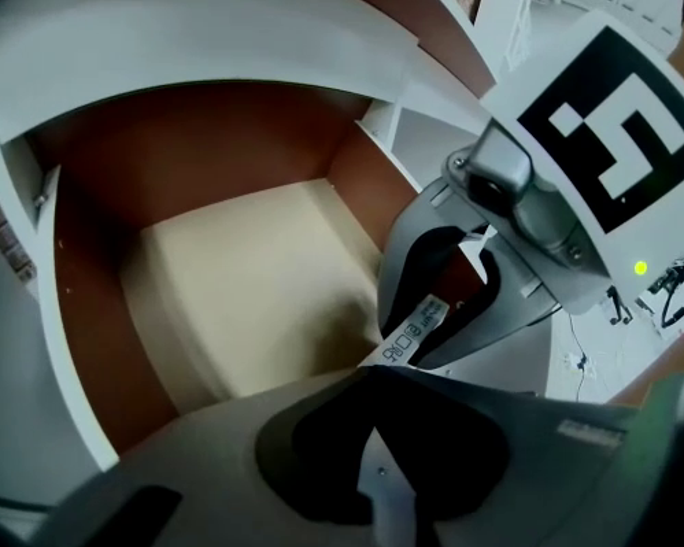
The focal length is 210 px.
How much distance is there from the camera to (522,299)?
78 millimetres

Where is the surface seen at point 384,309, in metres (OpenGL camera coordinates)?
(0.030, -0.026, -0.143)

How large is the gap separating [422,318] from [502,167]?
113 mm

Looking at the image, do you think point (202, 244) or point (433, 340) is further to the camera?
point (202, 244)

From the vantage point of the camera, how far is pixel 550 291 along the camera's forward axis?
6.7cm

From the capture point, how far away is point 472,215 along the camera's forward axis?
9.1 cm

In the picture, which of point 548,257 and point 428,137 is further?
point 428,137

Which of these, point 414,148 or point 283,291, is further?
point 414,148

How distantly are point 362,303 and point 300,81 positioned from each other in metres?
0.22

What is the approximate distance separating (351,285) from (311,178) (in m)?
0.16

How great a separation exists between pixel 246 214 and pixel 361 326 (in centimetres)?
18.0

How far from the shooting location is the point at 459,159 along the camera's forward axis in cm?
8.4

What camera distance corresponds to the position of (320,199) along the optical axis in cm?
27.2

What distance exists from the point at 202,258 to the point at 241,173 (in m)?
0.10

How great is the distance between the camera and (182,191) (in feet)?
0.55

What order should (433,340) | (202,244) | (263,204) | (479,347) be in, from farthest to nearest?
(263,204)
(202,244)
(433,340)
(479,347)

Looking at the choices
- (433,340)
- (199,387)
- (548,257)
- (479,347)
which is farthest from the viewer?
(199,387)

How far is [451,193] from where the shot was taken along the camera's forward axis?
97 millimetres

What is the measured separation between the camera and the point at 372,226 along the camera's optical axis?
10.62 inches

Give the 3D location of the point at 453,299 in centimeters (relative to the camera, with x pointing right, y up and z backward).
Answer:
(13.2, -3.2, -22.5)

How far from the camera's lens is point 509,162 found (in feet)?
0.18

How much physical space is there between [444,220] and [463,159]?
33 mm

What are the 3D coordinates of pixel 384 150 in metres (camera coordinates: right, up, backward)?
(0.046, 0.140, -0.208)
